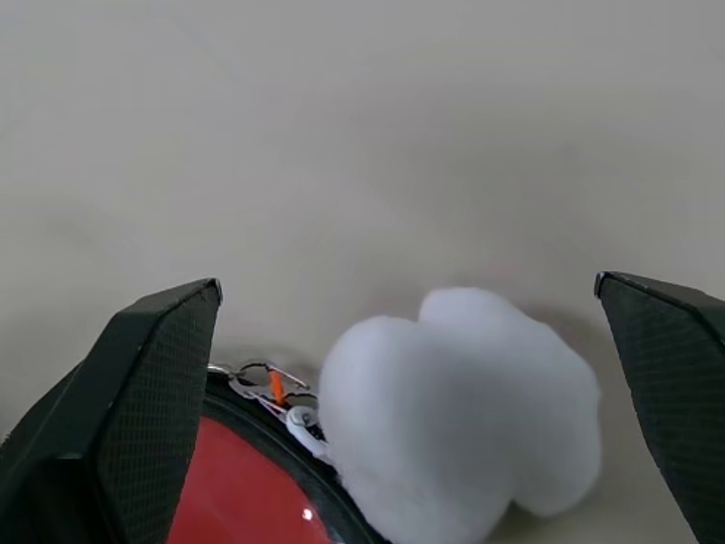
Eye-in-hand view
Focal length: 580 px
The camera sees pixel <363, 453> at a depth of 113 millimetres.
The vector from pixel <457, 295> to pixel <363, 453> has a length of 42 millimetres.
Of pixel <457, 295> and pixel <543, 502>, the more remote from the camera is pixel <457, 295>.
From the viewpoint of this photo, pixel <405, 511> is 109 millimetres away.
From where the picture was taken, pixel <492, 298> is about 130 millimetres away.
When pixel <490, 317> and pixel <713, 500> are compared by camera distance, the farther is pixel <490, 317>.
